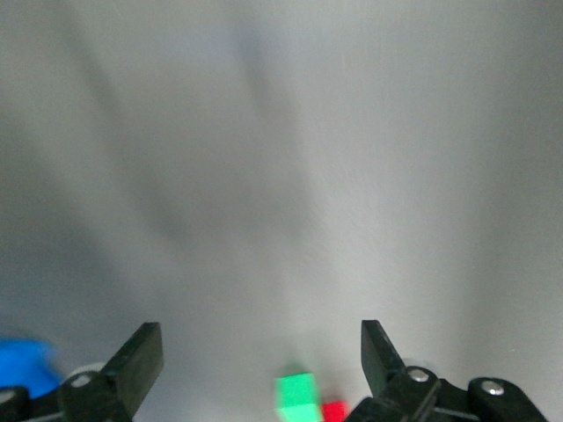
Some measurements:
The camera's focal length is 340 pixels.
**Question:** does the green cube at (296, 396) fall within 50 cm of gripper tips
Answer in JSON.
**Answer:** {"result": true}

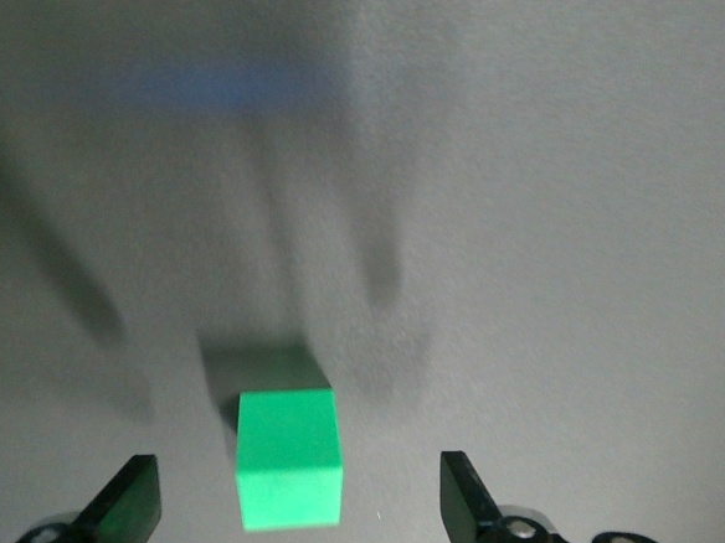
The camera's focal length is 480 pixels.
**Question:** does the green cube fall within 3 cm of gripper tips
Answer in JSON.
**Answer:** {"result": true}

